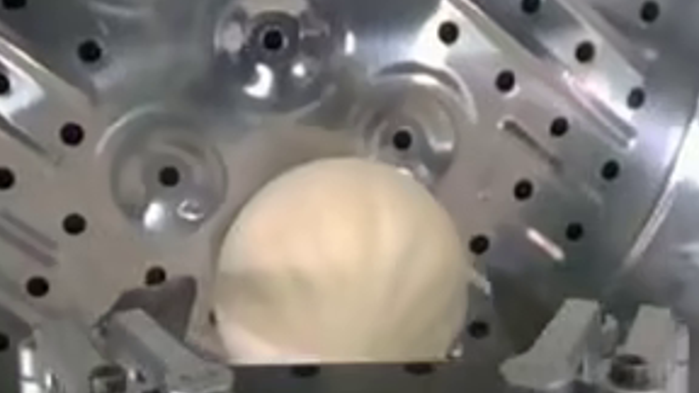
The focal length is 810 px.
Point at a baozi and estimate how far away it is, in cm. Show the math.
Pixel: (338, 268)
Edge pixels: (217, 260), (472, 260)
Size in pixels = 472 − 217 = 255 px
Real size ≈ 7.9 cm
Depth = focal length × real size / size in pixels = 810 × 7.9 / 255 = 25.1 cm
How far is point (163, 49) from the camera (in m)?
0.232
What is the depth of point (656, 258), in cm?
25.9
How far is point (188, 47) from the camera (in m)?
0.233
